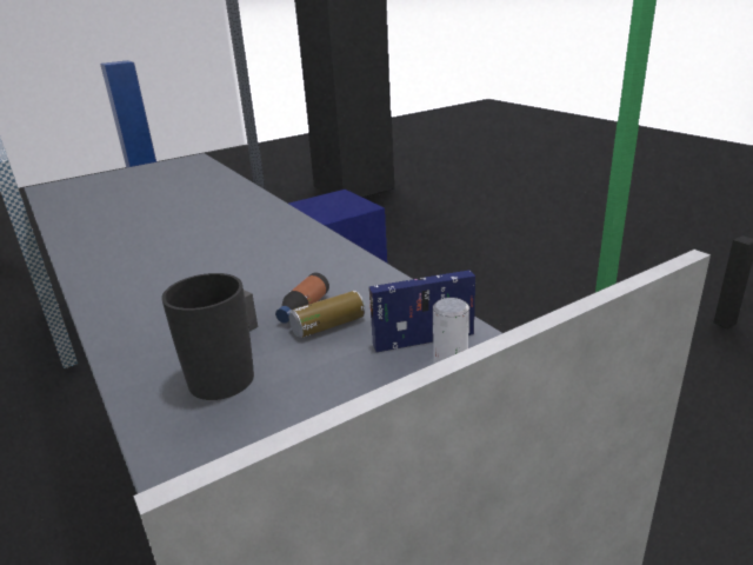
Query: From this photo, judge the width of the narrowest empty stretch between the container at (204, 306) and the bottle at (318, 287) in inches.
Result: about 5 in
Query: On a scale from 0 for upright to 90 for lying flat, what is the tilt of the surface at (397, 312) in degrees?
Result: about 0 deg
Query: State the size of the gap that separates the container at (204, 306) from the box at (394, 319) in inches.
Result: about 8 in
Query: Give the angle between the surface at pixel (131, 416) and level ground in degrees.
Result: about 0 deg
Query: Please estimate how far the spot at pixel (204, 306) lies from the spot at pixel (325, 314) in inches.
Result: about 8 in
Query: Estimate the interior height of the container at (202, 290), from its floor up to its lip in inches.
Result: about 6 in
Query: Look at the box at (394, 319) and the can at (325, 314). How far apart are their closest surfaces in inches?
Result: about 3 in
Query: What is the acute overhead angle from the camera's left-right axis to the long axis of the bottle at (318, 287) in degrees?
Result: about 66 deg
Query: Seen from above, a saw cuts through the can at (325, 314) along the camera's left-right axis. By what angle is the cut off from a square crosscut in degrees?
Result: about 61 deg
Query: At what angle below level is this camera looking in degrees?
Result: about 27 deg
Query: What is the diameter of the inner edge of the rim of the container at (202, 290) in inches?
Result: about 4 in
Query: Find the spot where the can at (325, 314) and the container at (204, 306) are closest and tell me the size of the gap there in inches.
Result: about 4 in
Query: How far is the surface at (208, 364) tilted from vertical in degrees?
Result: about 3 deg
